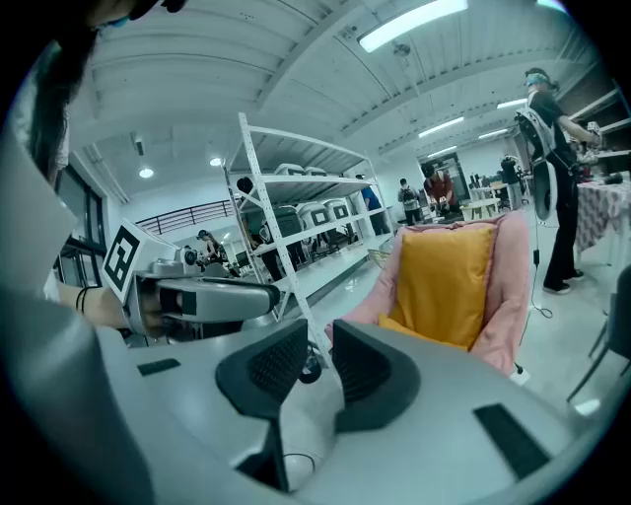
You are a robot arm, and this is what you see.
sensor-to-surface at (261, 153) distance (millimetres) = 1171
the surface at (249, 130) vs the surface at (427, 271) farther = surface at (249, 130)
depth at the surface at (301, 139) (millimetres) = 1139
